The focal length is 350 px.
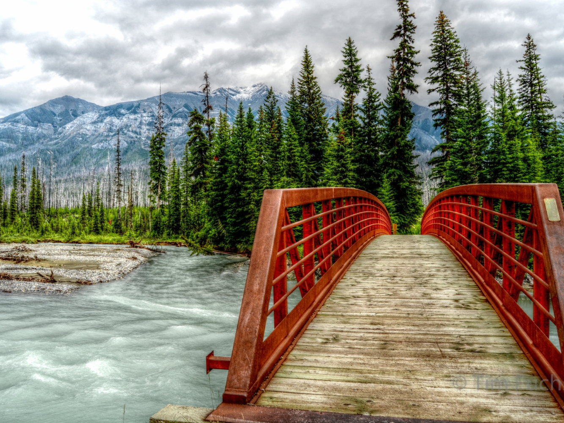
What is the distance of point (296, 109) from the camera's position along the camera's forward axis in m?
37.1

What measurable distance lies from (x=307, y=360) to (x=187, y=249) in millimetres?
28277

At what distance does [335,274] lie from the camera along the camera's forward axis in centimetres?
612

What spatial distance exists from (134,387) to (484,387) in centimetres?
553

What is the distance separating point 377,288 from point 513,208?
2.19 m

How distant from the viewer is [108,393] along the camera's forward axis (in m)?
5.74

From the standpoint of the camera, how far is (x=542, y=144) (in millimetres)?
33455

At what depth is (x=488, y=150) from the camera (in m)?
23.7

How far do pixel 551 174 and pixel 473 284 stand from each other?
27760mm

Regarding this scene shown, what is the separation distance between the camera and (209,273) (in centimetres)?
1850

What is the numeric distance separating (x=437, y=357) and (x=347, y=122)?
28.8 metres

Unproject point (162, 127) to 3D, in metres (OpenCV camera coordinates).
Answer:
(-16.35, -11.46, 48.07)

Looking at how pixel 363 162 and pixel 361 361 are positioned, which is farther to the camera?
pixel 363 162

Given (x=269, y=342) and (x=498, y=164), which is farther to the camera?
(x=498, y=164)

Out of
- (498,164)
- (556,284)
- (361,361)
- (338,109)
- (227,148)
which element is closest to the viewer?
(556,284)

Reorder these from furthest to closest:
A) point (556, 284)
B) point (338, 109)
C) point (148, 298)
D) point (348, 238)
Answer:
point (338, 109)
point (148, 298)
point (348, 238)
point (556, 284)

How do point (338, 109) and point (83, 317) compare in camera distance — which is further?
point (338, 109)

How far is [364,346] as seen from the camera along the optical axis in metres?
3.40

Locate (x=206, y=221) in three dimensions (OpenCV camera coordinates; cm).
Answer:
(-636, 80, 2979)

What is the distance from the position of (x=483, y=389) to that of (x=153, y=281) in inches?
604

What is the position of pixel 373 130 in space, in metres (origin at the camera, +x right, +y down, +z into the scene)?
(8.56, -7.59, 32.74)

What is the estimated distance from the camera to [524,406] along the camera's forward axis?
2337mm

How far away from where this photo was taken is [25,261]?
60.5 feet
